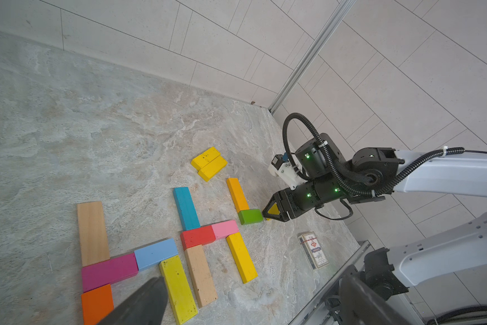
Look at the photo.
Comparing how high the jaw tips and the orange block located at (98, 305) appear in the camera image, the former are higher.
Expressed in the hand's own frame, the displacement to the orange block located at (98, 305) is 0.190 m to the left, 0.146 m down and 0.076 m forward.
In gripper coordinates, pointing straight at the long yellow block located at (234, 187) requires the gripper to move down.
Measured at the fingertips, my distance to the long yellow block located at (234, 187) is 0.389 m.
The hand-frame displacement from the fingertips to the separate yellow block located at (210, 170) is 0.108 m to the left, 0.108 m down and 0.357 m forward.
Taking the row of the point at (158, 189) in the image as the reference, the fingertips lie below it.
